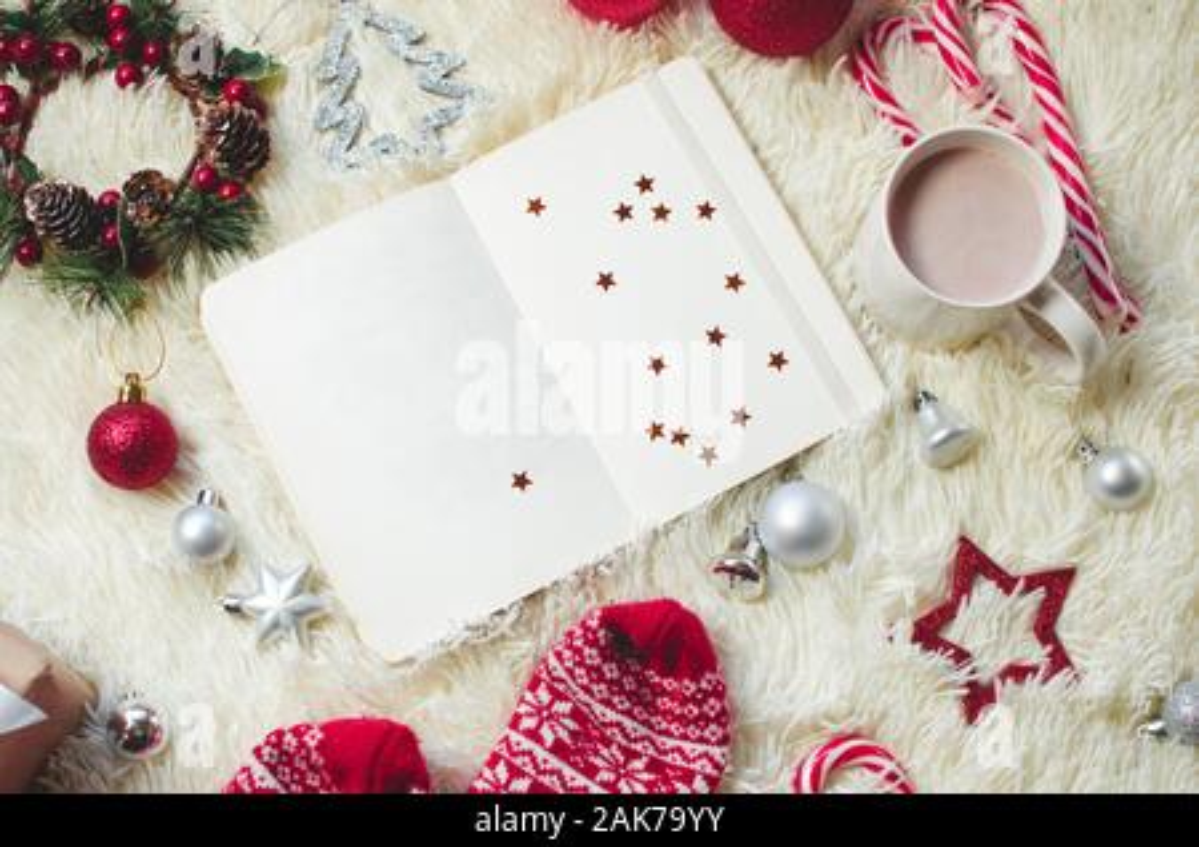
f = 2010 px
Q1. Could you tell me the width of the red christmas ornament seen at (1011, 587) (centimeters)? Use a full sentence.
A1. Edge to edge, the red christmas ornament seen at (1011, 587) spans 7.4 cm.

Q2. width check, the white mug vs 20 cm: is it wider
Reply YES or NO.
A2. NO

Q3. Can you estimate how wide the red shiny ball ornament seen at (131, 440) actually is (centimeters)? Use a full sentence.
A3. Measured across, the red shiny ball ornament seen at (131, 440) comes to 4.2 cm.

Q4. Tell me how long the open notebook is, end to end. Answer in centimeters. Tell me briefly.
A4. The length of the open notebook is about 28.0 cm.

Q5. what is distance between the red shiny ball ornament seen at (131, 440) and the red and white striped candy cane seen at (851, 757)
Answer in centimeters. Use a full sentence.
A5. The estimated distance from the red and white striped candy cane seen at (851, 757) to the red shiny ball ornament seen at (131, 440) is 37.2 cm.

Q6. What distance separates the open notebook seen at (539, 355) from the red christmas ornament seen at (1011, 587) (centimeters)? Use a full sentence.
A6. The red christmas ornament seen at (1011, 587) lies at a distance from the open notebook seen at (539, 355) of about 25.4 cm.

